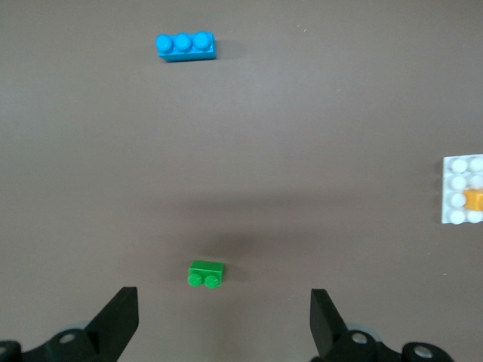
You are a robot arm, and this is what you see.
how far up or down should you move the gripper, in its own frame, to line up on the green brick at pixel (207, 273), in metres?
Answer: down 0.141
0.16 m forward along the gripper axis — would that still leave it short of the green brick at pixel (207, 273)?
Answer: Yes
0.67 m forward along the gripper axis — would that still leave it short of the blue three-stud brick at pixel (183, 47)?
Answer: No
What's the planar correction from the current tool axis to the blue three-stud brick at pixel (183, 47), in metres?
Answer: left 0.090, up 0.261
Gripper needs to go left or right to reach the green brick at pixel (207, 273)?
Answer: left
